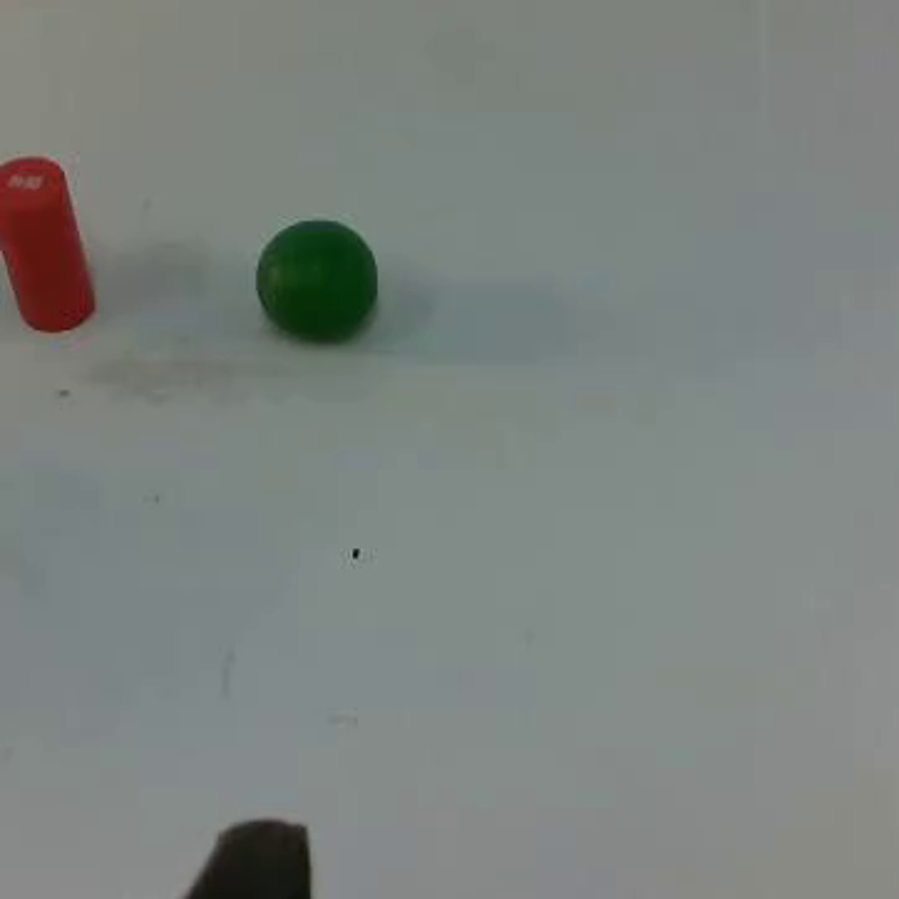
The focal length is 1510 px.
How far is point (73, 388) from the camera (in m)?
0.55
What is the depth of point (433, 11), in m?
0.70
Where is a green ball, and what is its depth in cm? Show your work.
Pixel: (319, 269)
Endpoints: (257, 281), (376, 281)
Span in the image = 376 − 257 = 119 px
Actual span ≈ 4.3 cm
Depth = focal length × actual span / span in the image = 1510 × 4.3 / 119 = 54.6 cm
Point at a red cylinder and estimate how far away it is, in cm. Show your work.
Pixel: (26, 189)
Endpoints: (19, 161), (61, 329)
Span in the image = √((61 − 19)² + (329 − 161)²) = 173 px
Actual span ≈ 6.5 cm
Depth = focal length × actual span / span in the image = 1510 × 6.5 / 173 = 56.7 cm
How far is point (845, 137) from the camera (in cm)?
63.0
